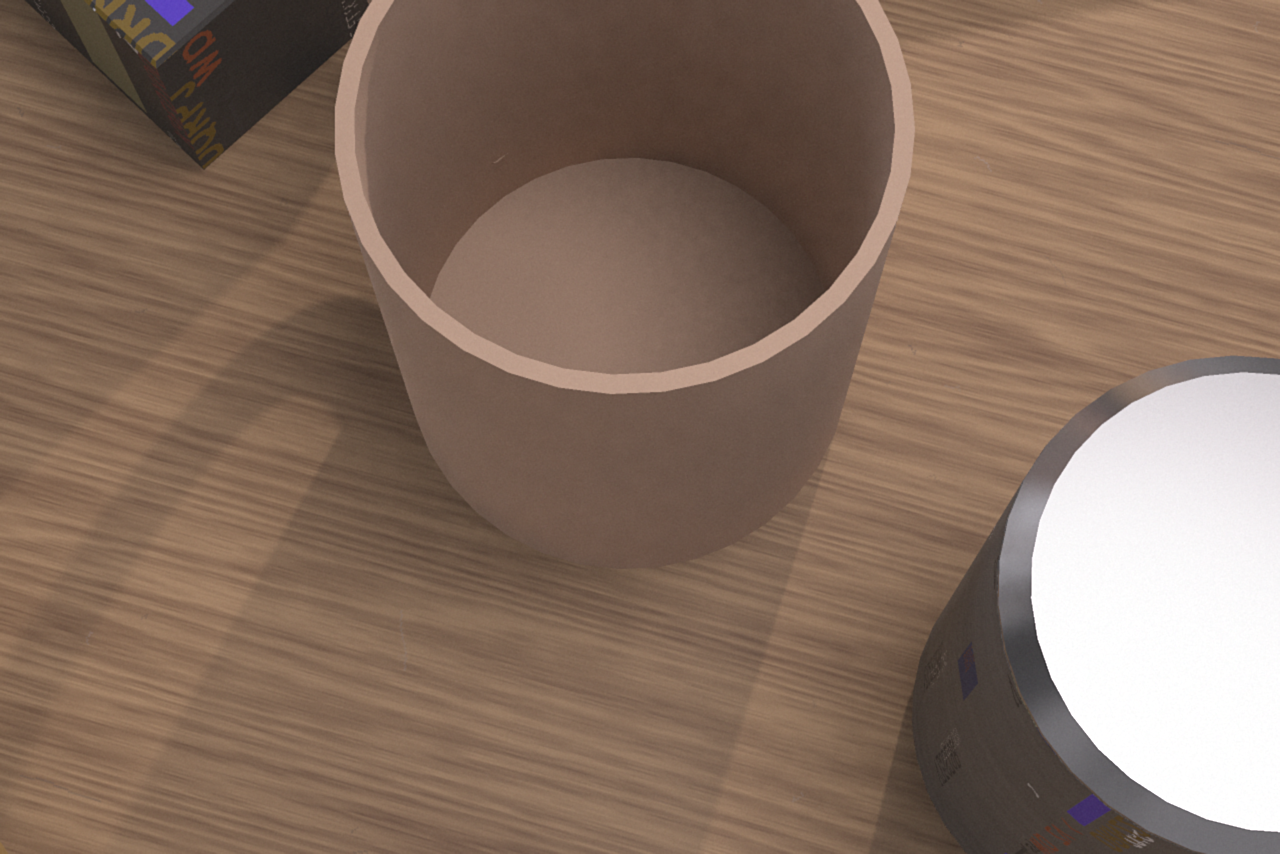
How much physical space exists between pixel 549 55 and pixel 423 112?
3.0 cm

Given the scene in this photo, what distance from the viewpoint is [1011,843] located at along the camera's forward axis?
1.176 ft

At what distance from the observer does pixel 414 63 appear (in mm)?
354

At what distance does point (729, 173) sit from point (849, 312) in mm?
109

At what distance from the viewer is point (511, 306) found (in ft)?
1.398

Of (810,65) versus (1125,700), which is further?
(810,65)

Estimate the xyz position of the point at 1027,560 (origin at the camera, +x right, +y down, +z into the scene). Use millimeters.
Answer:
(55, 19, 302)

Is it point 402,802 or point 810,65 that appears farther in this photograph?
point 402,802

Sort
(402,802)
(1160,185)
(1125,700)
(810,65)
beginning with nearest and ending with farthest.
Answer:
(1125,700), (810,65), (402,802), (1160,185)

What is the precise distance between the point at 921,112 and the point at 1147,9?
54mm

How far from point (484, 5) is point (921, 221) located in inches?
4.60

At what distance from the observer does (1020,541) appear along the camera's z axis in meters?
0.304

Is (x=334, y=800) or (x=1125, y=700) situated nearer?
(x=1125, y=700)

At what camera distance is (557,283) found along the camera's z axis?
428 millimetres

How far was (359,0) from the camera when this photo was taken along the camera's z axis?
43.8 centimetres

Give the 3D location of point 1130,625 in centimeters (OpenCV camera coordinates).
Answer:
(6.9, 2.8, 29.9)

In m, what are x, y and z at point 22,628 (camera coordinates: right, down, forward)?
(-0.119, 0.039, 0.411)

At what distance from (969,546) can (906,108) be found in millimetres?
118

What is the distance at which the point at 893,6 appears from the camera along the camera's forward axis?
0.451 metres

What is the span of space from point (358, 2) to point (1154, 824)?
240 millimetres

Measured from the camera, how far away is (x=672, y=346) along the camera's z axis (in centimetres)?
42.4

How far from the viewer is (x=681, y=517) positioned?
0.382m

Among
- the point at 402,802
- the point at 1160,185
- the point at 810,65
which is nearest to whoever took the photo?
the point at 810,65
